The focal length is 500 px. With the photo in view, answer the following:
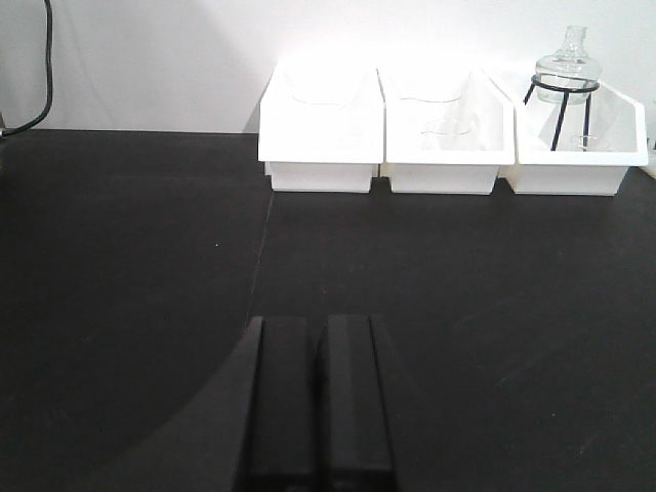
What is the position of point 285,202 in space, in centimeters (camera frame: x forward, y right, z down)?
(64.0, -3.7, -2.9)

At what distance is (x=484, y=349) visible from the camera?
0.424 metres

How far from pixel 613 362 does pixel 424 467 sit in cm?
41.8

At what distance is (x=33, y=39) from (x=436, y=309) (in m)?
0.708

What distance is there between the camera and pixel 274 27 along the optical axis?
29.62 inches

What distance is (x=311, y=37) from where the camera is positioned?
29.88 inches

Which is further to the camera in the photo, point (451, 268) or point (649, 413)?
point (451, 268)

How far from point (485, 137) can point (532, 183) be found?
84 millimetres

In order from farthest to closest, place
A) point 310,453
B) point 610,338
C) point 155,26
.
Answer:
1. point 155,26
2. point 610,338
3. point 310,453

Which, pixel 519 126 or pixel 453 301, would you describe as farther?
pixel 519 126

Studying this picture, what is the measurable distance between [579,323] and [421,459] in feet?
1.450

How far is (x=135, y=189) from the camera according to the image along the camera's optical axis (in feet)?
2.197

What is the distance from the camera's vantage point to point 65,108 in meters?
0.828

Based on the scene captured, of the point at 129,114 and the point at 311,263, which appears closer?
the point at 311,263

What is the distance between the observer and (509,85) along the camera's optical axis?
2.477 feet

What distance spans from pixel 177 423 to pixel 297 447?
0.061ft

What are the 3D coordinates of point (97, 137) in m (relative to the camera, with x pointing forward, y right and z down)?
(0.819, -0.348, -0.141)

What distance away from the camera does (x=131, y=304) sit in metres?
0.470

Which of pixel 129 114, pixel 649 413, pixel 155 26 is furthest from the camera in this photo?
pixel 129 114

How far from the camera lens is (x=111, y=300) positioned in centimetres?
47.4

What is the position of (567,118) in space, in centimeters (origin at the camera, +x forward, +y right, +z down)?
(66.5, 32.8, -14.0)

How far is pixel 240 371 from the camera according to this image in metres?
0.094

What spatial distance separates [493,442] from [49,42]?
751 mm
